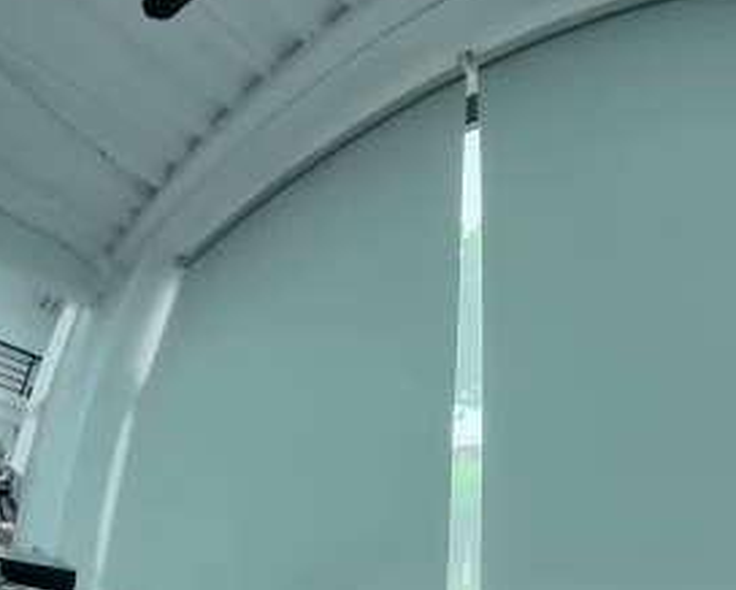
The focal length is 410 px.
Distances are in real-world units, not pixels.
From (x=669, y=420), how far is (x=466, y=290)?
1.447 ft

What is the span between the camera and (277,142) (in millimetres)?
1691

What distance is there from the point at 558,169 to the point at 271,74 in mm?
1290

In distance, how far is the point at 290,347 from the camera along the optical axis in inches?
42.93

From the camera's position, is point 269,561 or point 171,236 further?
point 171,236

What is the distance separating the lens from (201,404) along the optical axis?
4.305 ft

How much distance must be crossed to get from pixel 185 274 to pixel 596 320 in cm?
209.1

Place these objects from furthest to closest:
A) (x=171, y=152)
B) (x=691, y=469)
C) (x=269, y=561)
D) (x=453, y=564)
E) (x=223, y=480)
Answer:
1. (x=171, y=152)
2. (x=223, y=480)
3. (x=269, y=561)
4. (x=453, y=564)
5. (x=691, y=469)

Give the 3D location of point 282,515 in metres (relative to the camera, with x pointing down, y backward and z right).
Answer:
(0.450, -0.785, -0.197)

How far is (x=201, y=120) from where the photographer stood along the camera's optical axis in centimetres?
194.6

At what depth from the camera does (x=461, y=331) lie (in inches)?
28.96

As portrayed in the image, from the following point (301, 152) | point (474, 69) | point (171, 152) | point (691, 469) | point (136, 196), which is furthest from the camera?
point (136, 196)

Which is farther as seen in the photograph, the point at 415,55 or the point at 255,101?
the point at 255,101

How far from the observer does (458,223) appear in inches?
35.67

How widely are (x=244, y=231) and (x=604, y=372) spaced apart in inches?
63.73

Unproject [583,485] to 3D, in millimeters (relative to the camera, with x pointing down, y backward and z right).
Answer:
(240, -448, 282)

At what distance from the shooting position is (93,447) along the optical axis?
1625 mm

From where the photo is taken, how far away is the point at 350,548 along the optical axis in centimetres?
62.7

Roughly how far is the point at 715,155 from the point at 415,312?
0.637 m

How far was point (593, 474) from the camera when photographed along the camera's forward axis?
1.463 feet

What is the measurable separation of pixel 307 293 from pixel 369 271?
9.15 inches

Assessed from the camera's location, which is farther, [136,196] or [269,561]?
[136,196]

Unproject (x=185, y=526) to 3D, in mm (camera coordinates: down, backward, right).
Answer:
(625, -1040, -560)
